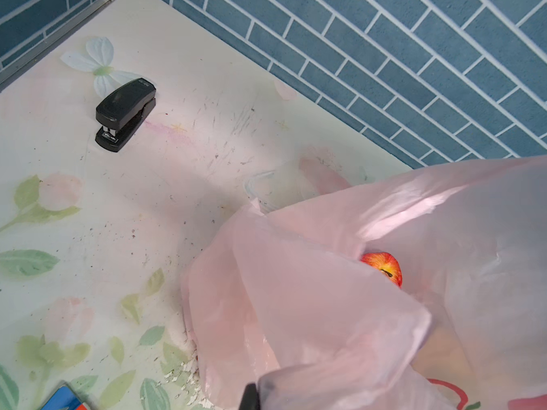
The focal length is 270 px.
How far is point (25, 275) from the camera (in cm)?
26.1
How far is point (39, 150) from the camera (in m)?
0.313
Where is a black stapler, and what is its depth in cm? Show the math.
Pixel: (126, 107)
Edge pixels: (97, 143), (146, 80)
Span in the image = sqrt((146 - 97)^2 + (143 - 80)^2) = 80 px
Real span: about 10.3 cm
Distance from the camera = focal length * real span / span in the image = 270 * 10.3 / 80 = 34.8 cm
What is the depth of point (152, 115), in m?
0.396
